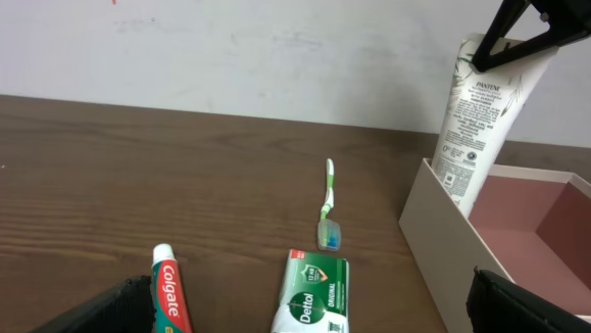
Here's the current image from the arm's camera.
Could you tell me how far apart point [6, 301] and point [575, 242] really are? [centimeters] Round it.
roughly 54cm
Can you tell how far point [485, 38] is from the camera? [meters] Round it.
roughly 0.28m
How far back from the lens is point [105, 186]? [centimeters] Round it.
roughly 39cm
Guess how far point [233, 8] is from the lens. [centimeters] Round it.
roughly 52cm
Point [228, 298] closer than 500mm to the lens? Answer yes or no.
yes
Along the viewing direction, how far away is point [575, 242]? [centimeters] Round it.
roughly 36cm
